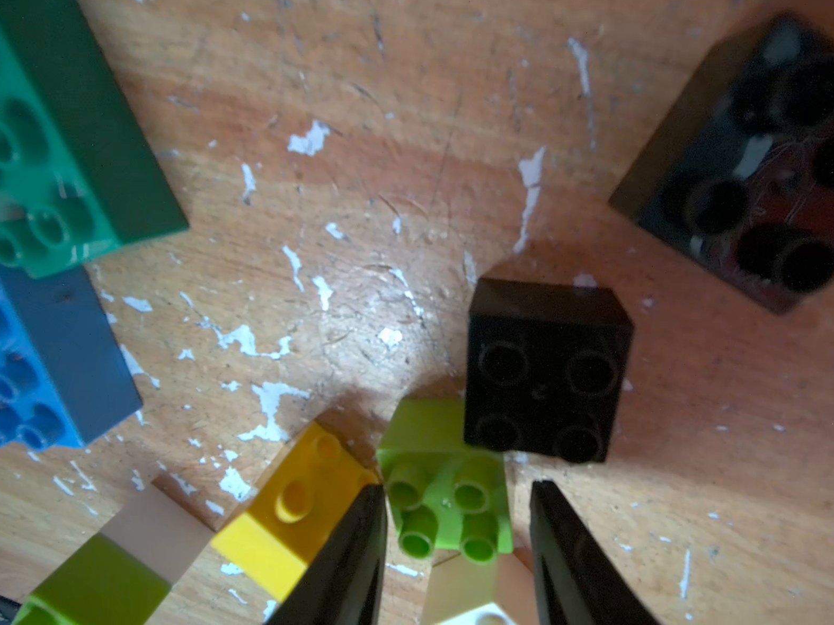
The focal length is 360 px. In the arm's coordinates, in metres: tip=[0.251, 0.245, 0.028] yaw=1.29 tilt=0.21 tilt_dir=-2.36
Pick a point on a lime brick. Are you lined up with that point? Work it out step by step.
Lime brick: at (445, 482)
Where the gripper would land: (460, 502)
Error right in the image ≈ -0.004 m
Error up in the image ≈ 0.010 m
Image right, in the arm's axes = (cos(yaw), sin(yaw)) = (cos(1.29), sin(1.29)) = (0.277, 0.961)
Image up, in the arm's axes = (-sin(yaw), cos(yaw)) = (-0.961, 0.277)
Move = error right · image right + error up · image up = -0.004 · (0.277, 0.961) + 0.010 · (-0.961, 0.277) = (-0.011, -0.001) m
Target = tip + move = (0.251, 0.245) + (-0.011, -0.001) = (0.240, 0.244) m
Length of the move = √((-0.011)² + (-0.001)²) = 0.011 m
Lined up (within 0.02 m)? 0.011 < 0.02, so yes
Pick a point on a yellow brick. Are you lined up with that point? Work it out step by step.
Yellow brick: at (273, 539)
Where the gripper would land: (460, 502)
Error right in the image ≈ -0.045 m
Error up in the image ≈ -0.003 m
Image right, in the arm's axes = (cos(yaw), sin(yaw)) = (cos(1.29), sin(1.29)) = (0.277, 0.961)
Image up, in the arm's axes = (-sin(yaw), cos(yaw)) = (-0.961, 0.277)
Move = error right · image right + error up · image up = -0.045 · (0.277, 0.961) + (-0.003) · (-0.961, 0.277) = (-0.010, -0.044) m
Target = tip + move = (0.251, 0.245) + (-0.010, -0.044) = (0.241, 0.201) m
Length of the move = √((-0.010)² + (-0.044)²) = 0.045 m
Lined up (within 0.02 m)? 0.045 ≥ 0.02, so no
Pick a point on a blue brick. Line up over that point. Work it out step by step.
Blue brick: at (43, 367)
Where the gripper would land: (460, 502)
Error right in the image ≈ -0.120 m
Error up in the image ≈ 0.028 m
Image right, in the arm's axes = (cos(yaw), sin(yaw)) = (cos(1.29), sin(1.29)) = (0.277, 0.961)
Image up, in the arm's axes = (-sin(yaw), cos(yaw)) = (-0.961, 0.277)
Move = error right · image right + error up · image up = -0.120 · (0.277, 0.961) + 0.028 · (-0.961, 0.277) = (-0.060, -0.108) m
Target = tip + move = (0.251, 0.245) + (-0.060, -0.108) = (0.191, 0.137) m
Length of the move = √((-0.060)² + (-0.108)²) = 0.124 m
Lined up before the move (within 0.02 m)? 0.124 ≥ 0.02, so no
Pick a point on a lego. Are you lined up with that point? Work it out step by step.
Lego: at (548, 335)
Where the gripper would land: (460, 502)
Error right in the image ≈ 0.018 m
Error up in the image ≈ 0.050 m
Image right, in the arm's axes = (cos(yaw), sin(yaw)) = (cos(1.29), sin(1.29)) = (0.277, 0.961)
Image up, in the arm's axes = (-sin(yaw), cos(yaw)) = (-0.961, 0.277)
Move = error right · image right + error up · image up = 0.018 · (0.277, 0.961) + 0.050 · (-0.961, 0.277) = (-0.043, 0.031) m
Target = tip + move = (0.251, 0.245) + (-0.043, 0.031) = (0.208, 0.276) m
Length of the move = √((-0.043)² + 0.031²) = 0.053 m
Lined up (within 0.02 m)? 0.053 ≥ 0.02, so no
